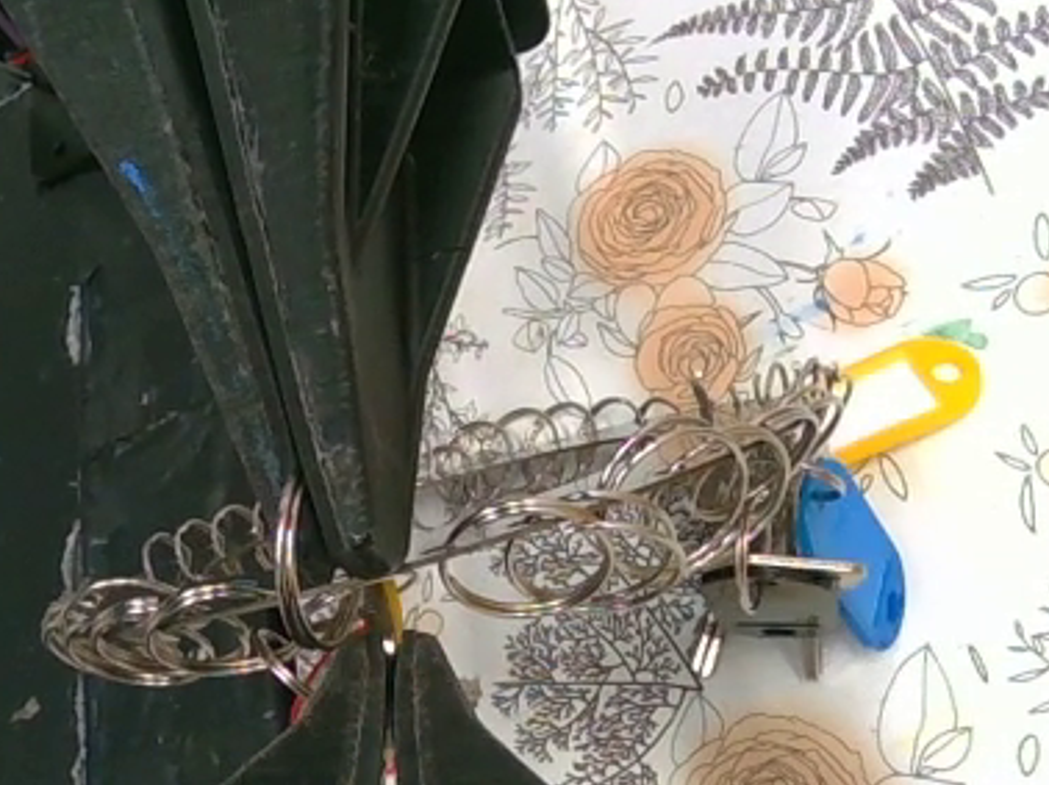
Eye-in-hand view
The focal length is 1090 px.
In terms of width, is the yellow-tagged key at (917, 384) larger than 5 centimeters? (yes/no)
No
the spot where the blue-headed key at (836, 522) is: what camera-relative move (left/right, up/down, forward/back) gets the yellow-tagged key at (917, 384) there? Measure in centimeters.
Left: 2.3 centimeters, then down: 3.0 centimeters, then back: 1.4 centimeters
